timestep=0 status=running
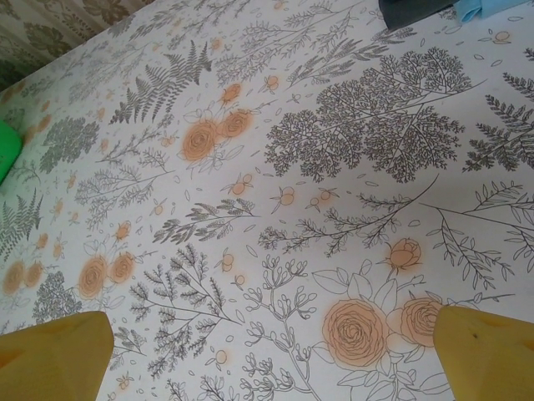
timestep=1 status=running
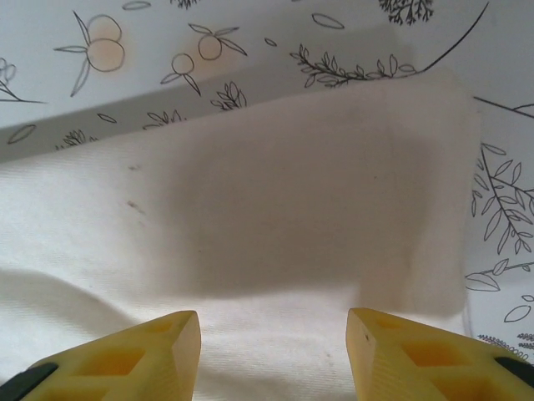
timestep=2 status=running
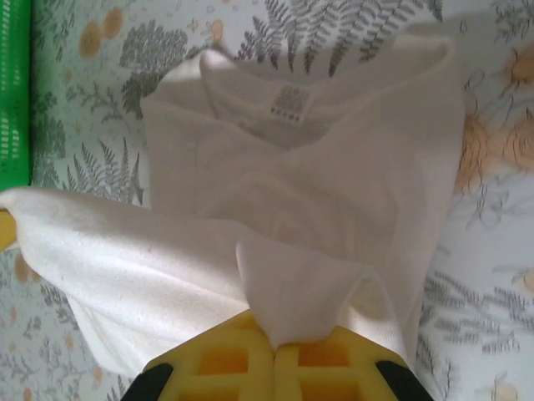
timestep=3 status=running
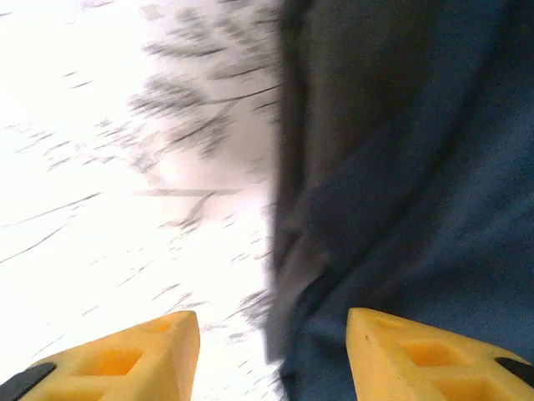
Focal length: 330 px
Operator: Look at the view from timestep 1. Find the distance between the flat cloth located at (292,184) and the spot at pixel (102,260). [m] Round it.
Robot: 0.07
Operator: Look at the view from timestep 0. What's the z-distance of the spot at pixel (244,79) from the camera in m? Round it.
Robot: 0.32
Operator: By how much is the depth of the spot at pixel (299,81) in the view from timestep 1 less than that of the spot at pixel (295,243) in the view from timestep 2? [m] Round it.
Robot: 0.11
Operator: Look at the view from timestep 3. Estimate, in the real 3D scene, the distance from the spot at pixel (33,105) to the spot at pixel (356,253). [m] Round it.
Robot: 0.11
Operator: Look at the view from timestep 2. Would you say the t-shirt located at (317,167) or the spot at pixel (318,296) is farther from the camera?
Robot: t-shirt located at (317,167)
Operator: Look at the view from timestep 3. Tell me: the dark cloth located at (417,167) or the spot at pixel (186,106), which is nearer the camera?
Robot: dark cloth located at (417,167)
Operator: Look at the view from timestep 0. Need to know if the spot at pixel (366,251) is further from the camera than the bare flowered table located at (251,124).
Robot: Nope
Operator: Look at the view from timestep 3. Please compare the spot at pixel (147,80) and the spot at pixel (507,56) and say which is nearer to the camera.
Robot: spot at pixel (507,56)
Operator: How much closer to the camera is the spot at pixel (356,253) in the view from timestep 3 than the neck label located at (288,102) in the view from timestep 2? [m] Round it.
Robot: 0.13
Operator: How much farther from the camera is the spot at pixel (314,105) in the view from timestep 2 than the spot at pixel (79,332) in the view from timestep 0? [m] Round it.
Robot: 0.14
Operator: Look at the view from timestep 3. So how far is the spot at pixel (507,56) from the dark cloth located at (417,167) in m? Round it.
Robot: 0.04
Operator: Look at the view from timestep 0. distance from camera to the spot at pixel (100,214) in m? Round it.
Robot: 0.35
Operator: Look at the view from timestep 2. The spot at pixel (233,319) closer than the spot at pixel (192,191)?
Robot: Yep
